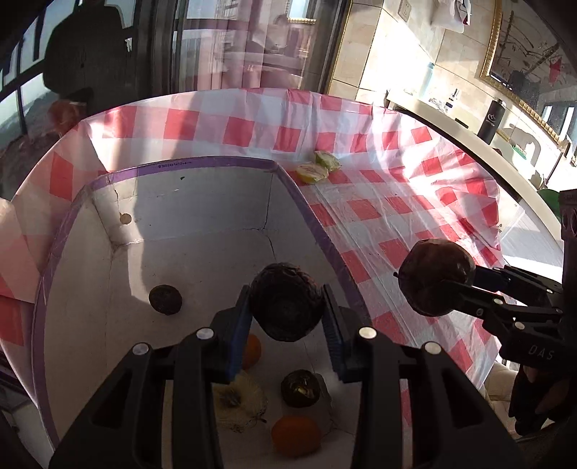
Which is the far one, the spot at (216, 377) or the box located at (202, 249)?
box located at (202, 249)
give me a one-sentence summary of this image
A robot's wrist view shows a black gripper holding a dark round fruit over a pale, purple-rimmed bin on a red and white checkered cloth, with another gripper holding a similar fruit on the right.
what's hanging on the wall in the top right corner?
It's a mirror or picture in a gold-coloured frame.
depth of the spot at (120, 232)
In cm, please. Just the number.
24.6
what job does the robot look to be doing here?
moving fruit into or out of a bin
Is it the case that the spot at (178, 250) is closer to the camera than the spot at (397, 354)? Return a boolean.
False
Looking at this photo, what's the depth of the dark wrinkled passion fruit located at (287, 307) (cm)? Just the number.
10.4
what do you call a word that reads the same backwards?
a palindrome
